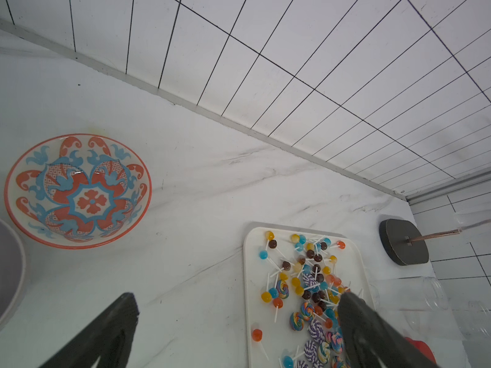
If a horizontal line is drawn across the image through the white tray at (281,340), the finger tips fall above it.
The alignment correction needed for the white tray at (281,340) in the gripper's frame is 7.0 centimeters to the right and 24.1 centimeters down.
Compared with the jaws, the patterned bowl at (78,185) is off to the left.
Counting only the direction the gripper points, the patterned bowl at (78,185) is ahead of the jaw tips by 15.1 centimeters.
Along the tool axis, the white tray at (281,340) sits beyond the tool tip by 11.3 centimeters.
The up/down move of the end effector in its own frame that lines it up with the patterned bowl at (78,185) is 2.1 centimeters down.
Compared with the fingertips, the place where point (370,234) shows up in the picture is higher.
